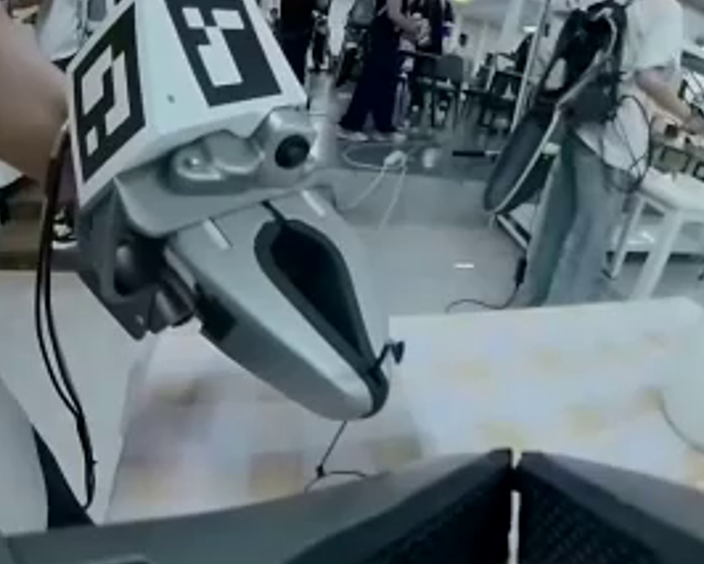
Identify the one closer to the camera: pixel 496,462 or pixel 202,348.

Pixel 496,462.

Out of pixel 488,282 and pixel 160,236, which is closer in?

Pixel 160,236.

What distance is there between pixel 202,348 and pixel 273,411? [inches]

3.5 in.

